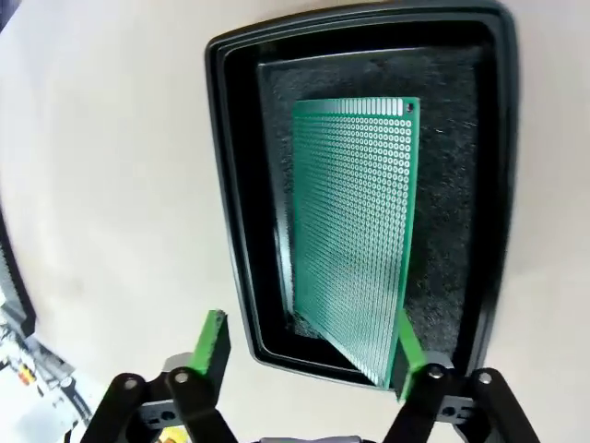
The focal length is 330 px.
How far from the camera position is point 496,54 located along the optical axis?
97 millimetres

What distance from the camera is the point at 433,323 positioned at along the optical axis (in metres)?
0.16

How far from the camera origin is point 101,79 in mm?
220

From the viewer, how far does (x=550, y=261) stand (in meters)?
0.13

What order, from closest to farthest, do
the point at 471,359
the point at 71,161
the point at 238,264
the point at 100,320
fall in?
1. the point at 471,359
2. the point at 238,264
3. the point at 71,161
4. the point at 100,320

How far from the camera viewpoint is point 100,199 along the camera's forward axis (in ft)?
0.87

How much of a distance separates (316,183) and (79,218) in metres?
0.27

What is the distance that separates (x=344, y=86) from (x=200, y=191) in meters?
0.12

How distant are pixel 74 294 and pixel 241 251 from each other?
333 millimetres

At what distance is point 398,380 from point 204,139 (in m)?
0.17

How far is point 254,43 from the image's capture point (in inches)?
5.32

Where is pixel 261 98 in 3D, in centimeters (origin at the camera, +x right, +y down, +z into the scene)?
(-1.8, -6.6, 16.1)

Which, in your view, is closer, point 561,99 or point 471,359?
point 561,99

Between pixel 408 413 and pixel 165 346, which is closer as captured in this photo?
pixel 408 413

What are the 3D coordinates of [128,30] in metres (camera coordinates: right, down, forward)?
(-0.123, -0.144, 0.193)

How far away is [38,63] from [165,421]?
1.273 ft

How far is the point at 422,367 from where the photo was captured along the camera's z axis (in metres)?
0.10

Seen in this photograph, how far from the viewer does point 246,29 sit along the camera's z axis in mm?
131

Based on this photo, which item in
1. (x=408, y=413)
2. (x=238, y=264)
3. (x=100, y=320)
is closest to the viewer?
(x=408, y=413)

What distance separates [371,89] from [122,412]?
0.511 ft

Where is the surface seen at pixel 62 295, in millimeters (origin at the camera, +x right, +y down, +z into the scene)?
(-336, 98, 390)

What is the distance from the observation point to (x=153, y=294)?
0.28m

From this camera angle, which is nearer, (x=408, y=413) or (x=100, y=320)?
(x=408, y=413)
